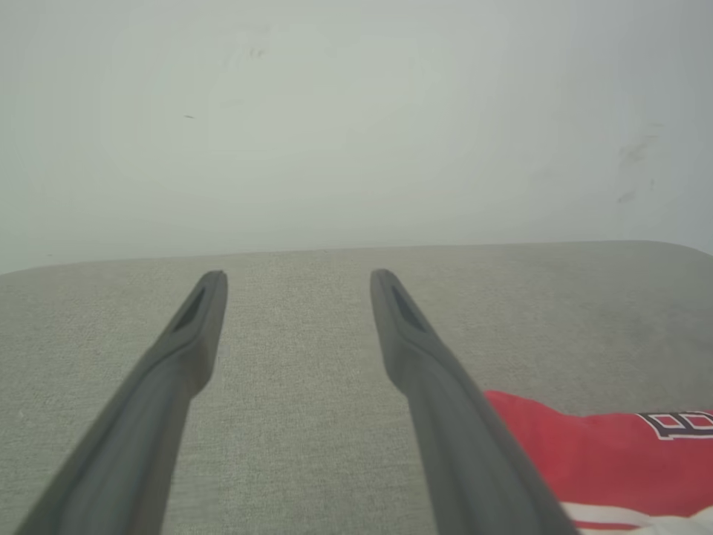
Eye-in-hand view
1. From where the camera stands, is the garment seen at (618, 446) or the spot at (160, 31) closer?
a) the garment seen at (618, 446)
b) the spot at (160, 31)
a) the garment seen at (618, 446)
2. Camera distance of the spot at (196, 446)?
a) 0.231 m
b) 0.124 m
a) 0.231 m
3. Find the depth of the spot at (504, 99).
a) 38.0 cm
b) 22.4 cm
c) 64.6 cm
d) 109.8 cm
c) 64.6 cm
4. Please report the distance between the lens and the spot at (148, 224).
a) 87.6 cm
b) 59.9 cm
b) 59.9 cm
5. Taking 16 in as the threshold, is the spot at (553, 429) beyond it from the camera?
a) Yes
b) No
b) No
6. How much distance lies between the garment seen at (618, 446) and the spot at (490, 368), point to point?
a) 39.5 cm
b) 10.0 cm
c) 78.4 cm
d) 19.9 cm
b) 10.0 cm
